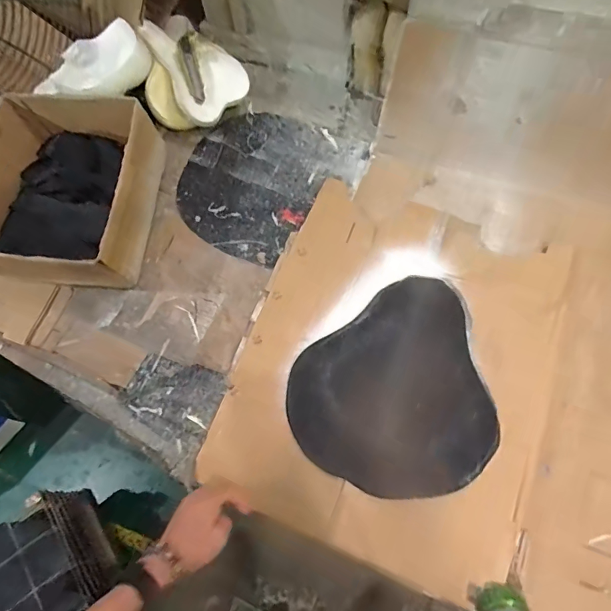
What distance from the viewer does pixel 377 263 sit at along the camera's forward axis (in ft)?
2.511

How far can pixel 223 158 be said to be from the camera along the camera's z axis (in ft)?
2.955

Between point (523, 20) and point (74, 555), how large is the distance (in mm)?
1534

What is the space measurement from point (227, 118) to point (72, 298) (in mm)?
508

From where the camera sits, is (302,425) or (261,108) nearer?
(302,425)

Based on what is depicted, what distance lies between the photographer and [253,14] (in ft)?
3.008

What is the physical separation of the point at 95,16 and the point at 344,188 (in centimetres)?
94.8

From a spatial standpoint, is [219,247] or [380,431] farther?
[219,247]

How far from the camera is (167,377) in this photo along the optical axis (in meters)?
0.734

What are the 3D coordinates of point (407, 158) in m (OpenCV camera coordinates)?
(0.209, -0.303, 0.853)

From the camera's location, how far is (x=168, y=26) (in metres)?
0.976

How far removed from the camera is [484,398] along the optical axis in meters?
0.635

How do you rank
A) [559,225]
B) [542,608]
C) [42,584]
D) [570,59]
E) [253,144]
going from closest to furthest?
[542,608] → [570,59] → [559,225] → [253,144] → [42,584]

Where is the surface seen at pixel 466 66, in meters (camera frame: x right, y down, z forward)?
(0.289, -0.428, 0.742)

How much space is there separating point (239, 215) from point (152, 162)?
0.191 metres

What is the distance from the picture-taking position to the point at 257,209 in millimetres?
844

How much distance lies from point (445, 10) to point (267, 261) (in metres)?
0.523

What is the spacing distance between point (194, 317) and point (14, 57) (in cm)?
92.0

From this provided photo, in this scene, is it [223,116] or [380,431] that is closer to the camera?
[380,431]

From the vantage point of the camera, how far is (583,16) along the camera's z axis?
651 mm

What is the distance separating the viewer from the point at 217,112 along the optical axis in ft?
2.912

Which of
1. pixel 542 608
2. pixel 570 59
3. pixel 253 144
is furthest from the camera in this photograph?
pixel 253 144

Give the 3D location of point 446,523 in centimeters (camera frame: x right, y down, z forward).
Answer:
(19.4, 30.1, 57.2)
